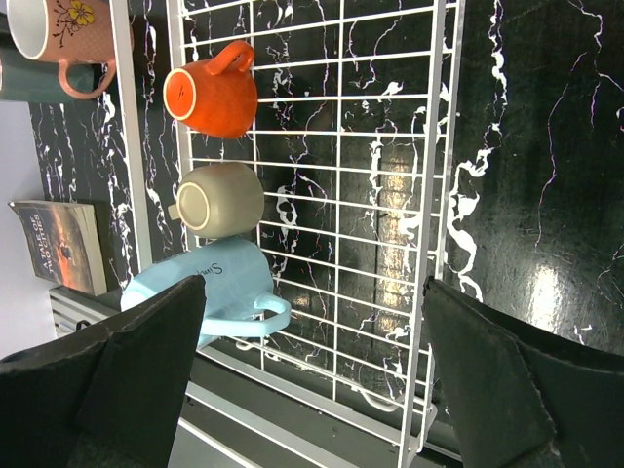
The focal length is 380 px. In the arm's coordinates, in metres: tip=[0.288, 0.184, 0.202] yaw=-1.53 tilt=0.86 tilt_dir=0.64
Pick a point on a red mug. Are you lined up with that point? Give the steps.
Red mug: at (211, 95)
Spot straight below the gripper: (442, 225)
Error right in the image ≈ -0.154 m
Error up in the image ≈ 0.099 m
Image right, in the arm's axes = (cos(yaw), sin(yaw)) = (cos(-1.53), sin(-1.53)) = (0.041, -0.999)
Image up, in the arm's axes = (-sin(yaw), cos(yaw)) = (0.999, 0.041)
Move = error right × image right + error up × image up = -0.154 × (0.041, -0.999) + 0.099 × (0.999, 0.041) = (0.093, 0.158) m
New position = tip + move = (0.288, 0.184) + (0.093, 0.158) = (0.381, 0.342) m
Length of the move = √(0.093² + 0.158²) = 0.183 m
Lined up (within 0.02 m)? 0.183 ≥ 0.02, so no
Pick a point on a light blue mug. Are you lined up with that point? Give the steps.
Light blue mug: at (232, 265)
Spot straight below the gripper: (442, 225)
Error right in the image ≈ -0.151 m
Error up in the image ≈ -0.037 m
Image right, in the arm's axes = (cos(yaw), sin(yaw)) = (cos(-1.53), sin(-1.53)) = (0.041, -0.999)
Image up, in the arm's axes = (-sin(yaw), cos(yaw)) = (0.999, 0.041)
Move = error right × image right + error up × image up = -0.151 × (0.041, -0.999) + (-0.037) × (0.999, 0.041) = (-0.043, 0.149) m
New position = tip + move = (0.288, 0.184) + (-0.043, 0.149) = (0.245, 0.333) m
Length of the move = √((-0.043)² + 0.149²) = 0.155 m
Lined up (within 0.02 m)? 0.155 ≥ 0.02, so no
